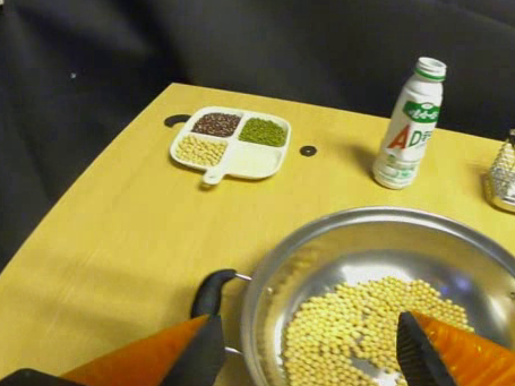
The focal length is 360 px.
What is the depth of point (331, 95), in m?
0.79
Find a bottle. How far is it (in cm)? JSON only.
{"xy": [419, 102], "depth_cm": 44.0}
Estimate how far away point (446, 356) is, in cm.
10.0
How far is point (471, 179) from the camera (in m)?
0.56
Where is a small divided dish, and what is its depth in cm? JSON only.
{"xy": [213, 151], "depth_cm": 49.8}
